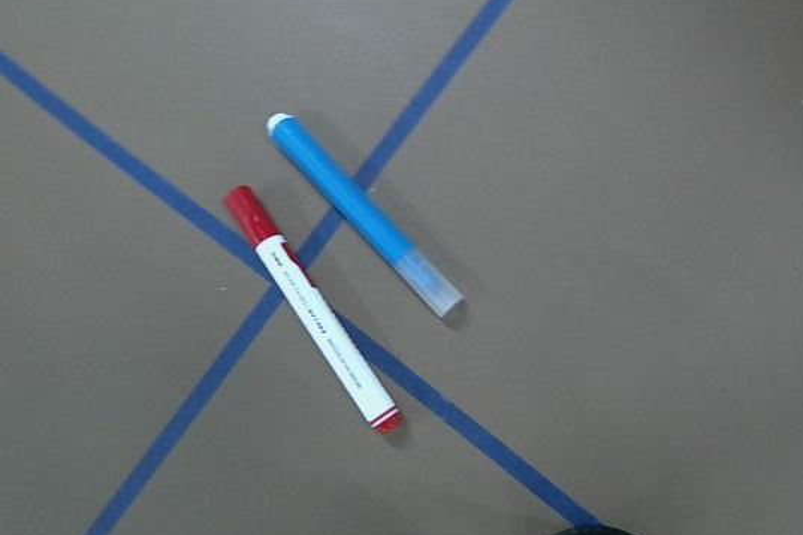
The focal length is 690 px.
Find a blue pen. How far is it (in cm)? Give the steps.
Location: (287, 132)
Edge pixels: (271, 116), (451, 308)
Size in the image = √((451 - 271)² + (308 - 116)²) = 263 px
Physical size ≈ 13.2 cm
Distance from the camera = focal length × physical size / size in the image = 690 × 13.2 / 263 = 34.6 cm
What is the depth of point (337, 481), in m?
0.35
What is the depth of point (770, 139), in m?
0.33
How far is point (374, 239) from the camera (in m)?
0.34
